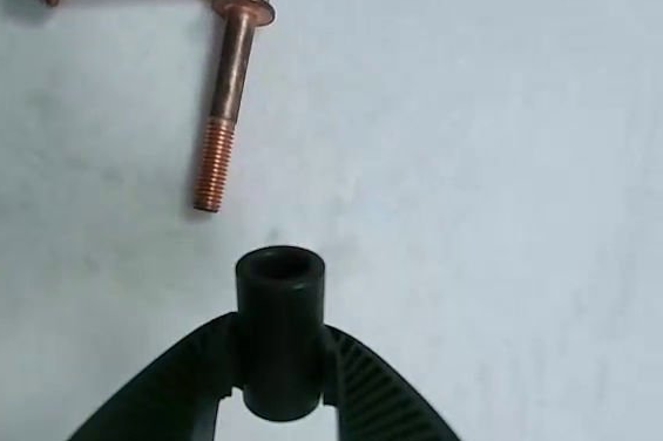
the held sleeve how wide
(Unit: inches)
0.8 in.

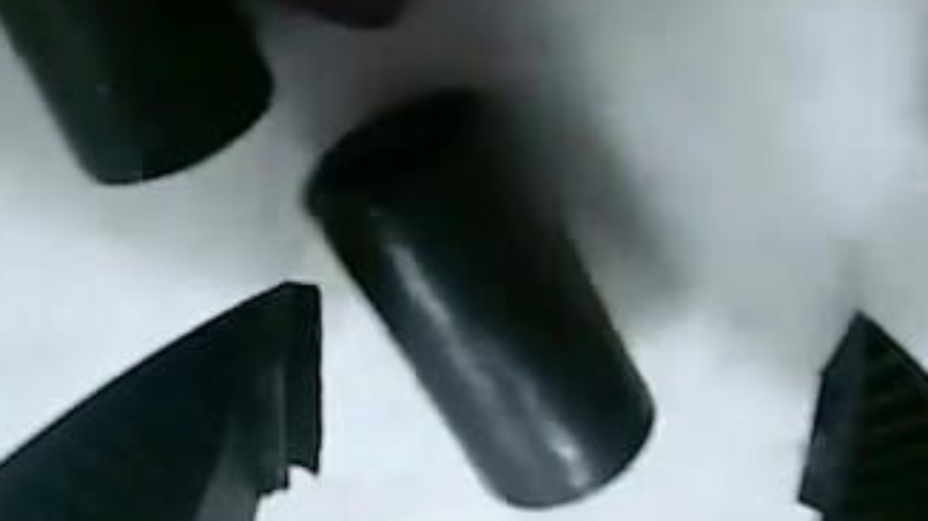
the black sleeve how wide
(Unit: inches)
0.7 in.

